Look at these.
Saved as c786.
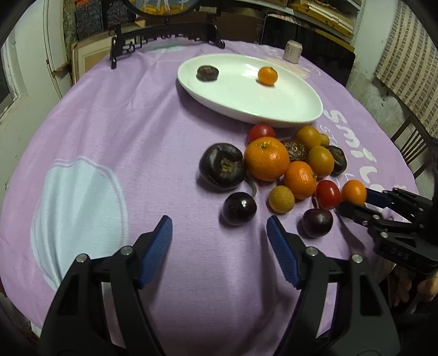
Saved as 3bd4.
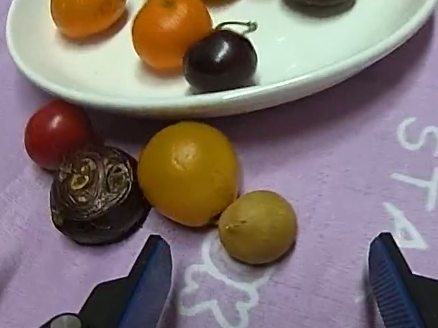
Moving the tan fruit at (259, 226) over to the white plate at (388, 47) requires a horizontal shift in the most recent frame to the right.
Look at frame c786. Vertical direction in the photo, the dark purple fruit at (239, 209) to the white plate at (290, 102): up.
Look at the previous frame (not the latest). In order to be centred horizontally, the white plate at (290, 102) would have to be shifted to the left.
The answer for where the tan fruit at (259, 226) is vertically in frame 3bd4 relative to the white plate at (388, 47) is down.
